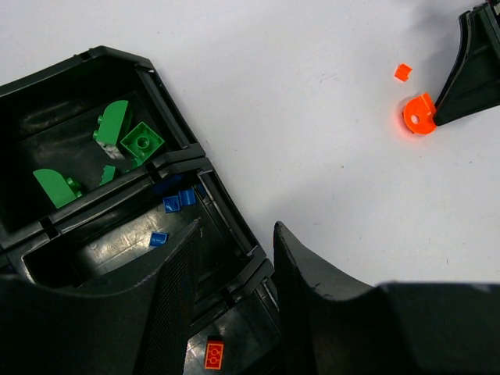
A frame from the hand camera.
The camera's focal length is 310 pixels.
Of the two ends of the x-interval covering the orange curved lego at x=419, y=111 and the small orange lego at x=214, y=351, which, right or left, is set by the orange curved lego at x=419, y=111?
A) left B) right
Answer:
B)
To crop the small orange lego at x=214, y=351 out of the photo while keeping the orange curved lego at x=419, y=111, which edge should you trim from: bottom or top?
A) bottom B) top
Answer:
A)
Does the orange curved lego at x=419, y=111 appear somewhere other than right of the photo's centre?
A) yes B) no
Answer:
B)
